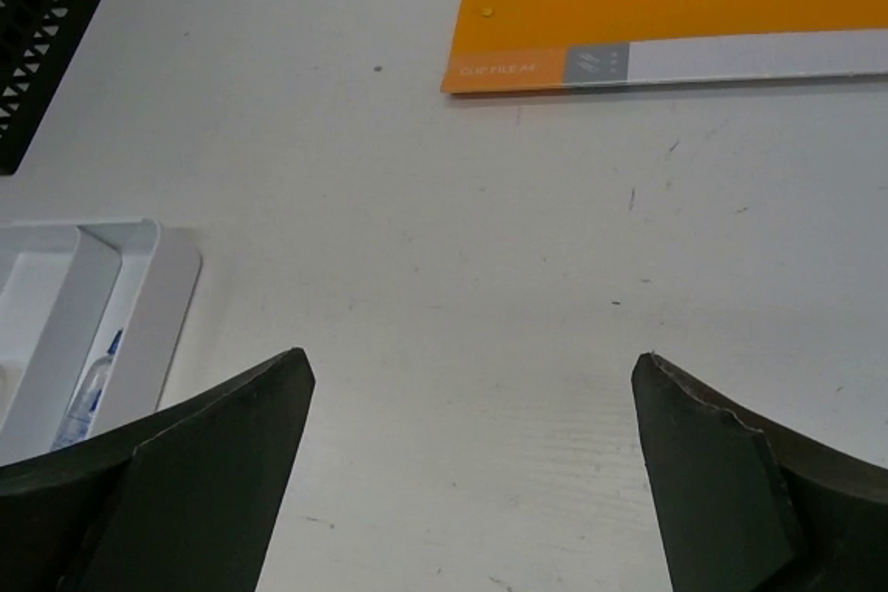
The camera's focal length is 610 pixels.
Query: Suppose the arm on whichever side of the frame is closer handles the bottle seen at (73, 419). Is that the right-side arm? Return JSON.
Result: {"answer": "no"}
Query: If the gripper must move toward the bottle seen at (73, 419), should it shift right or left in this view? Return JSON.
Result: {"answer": "left"}
